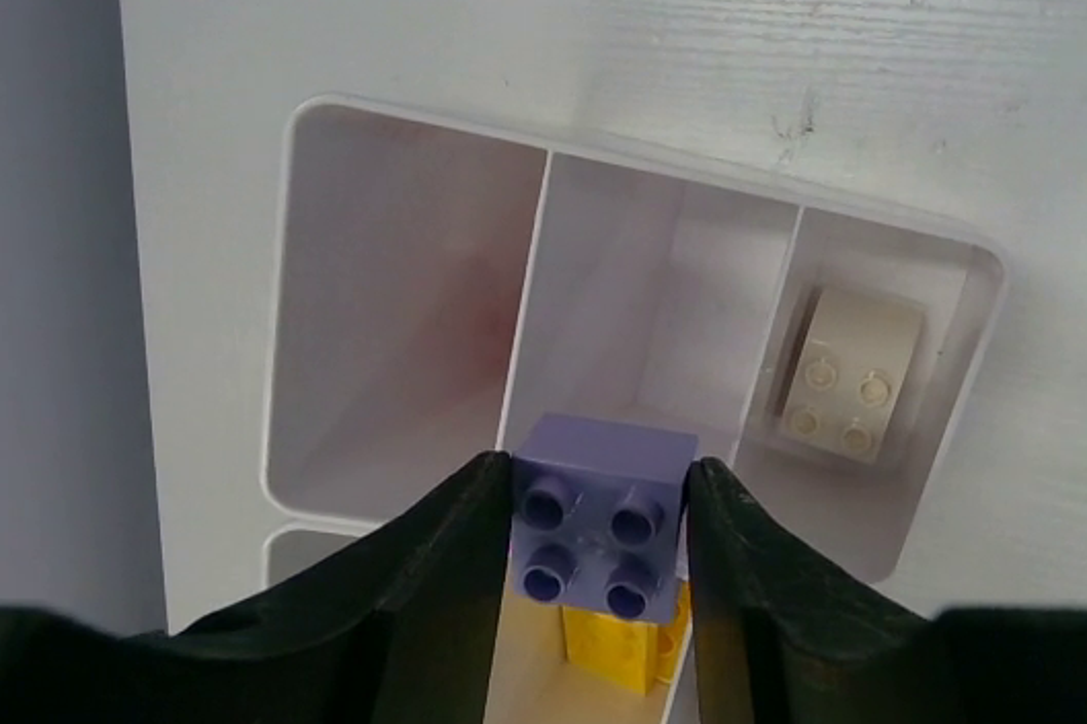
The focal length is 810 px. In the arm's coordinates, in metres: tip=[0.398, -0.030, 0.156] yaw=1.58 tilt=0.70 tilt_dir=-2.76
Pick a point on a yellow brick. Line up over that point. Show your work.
Yellow brick: at (619, 642)
Where the gripper would land: (595, 472)
Gap right in the picture ≈ -0.028 m, after correcting for the viewing angle (in raw pixels, the point is right of the landing spot)
Gap up in the picture ≈ -0.102 m
Picture right, in the arm's axes = (cos(yaw), sin(yaw)) = (cos(1.58), sin(1.58)) = (-0.009, 1.000)
Picture up, in the arm's axes = (-sin(yaw), cos(yaw)) = (-1.000, -0.009)
Move = gap right × picture right + gap up × picture up = -0.028 × (-0.009, 1.000) + (-0.102) × (-1.000, -0.009) = (0.102, -0.027) m
New position = tip + move = (0.398, -0.030) + (0.102, -0.027) = (0.500, -0.057) m
Distance to move = √(0.102² + (-0.027)²) = 0.106 m
Lined up already (within 0.02 m)? 0.106 ≥ 0.02, so no
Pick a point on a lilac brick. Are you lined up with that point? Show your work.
Lilac brick: at (596, 529)
Where the gripper would land: (595, 472)
Gap right in the picture ≈ 0.003 m
Gap up in the picture ≈ -0.008 m
Picture right, in the arm's axes = (cos(yaw), sin(yaw)) = (cos(1.58), sin(1.58)) = (-0.009, 1.000)
Picture up, in the arm's axes = (-sin(yaw), cos(yaw)) = (-1.000, -0.009)
Move = gap right × picture right + gap up × picture up = 0.003 × (-0.009, 1.000) + (-0.008) × (-1.000, -0.009) = (0.008, 0.003) m
New position = tip + move = (0.398, -0.030) + (0.008, 0.003) = (0.406, -0.027) m
Distance to move = √(0.008² + 0.003²) = 0.009 m
Lined up (within 0.02 m)? 0.009 < 0.02, so yes
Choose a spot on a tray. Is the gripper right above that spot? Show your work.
Tray: at (307, 286)
Where the gripper would land: (595, 472)
Gap right in the picture ≈ -0.071 m
Gap up in the picture ≈ 0.031 m
Picture right, in the arm's axes = (cos(yaw), sin(yaw)) = (cos(1.58), sin(1.58)) = (-0.009, 1.000)
Picture up, in the arm's axes = (-sin(yaw), cos(yaw)) = (-1.000, -0.009)
Move = gap right × picture right + gap up × picture up = -0.071 × (-0.009, 1.000) + 0.031 × (-1.000, -0.009) = (-0.030, -0.071) m
New position = tip + move = (0.398, -0.030) + (-0.030, -0.071) = (0.368, -0.101) m
Distance to move = √((-0.030)² + (-0.071)²) = 0.077 m
Lined up (within 0.02 m)? 0.077 ≥ 0.02, so no
